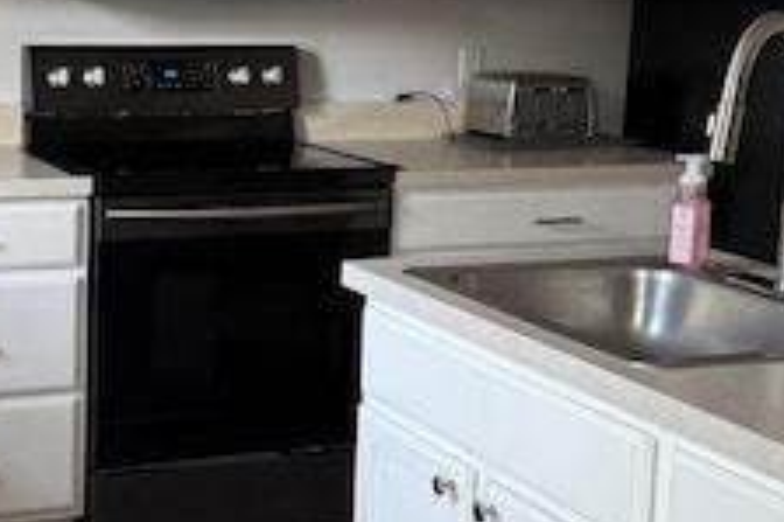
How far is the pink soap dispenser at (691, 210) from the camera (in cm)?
221.5
